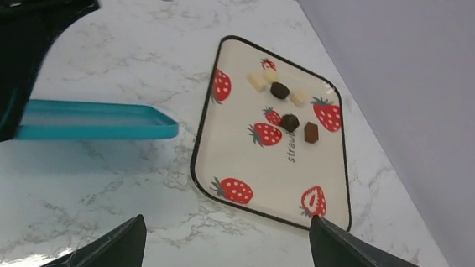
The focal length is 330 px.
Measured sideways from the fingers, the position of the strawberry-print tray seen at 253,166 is 4 centimetres to the right.
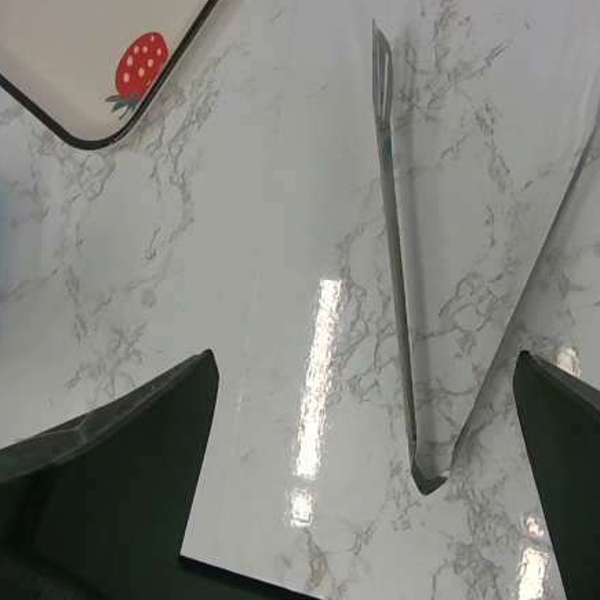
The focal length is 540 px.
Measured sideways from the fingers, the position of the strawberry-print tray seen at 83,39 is 21 centimetres to the left.
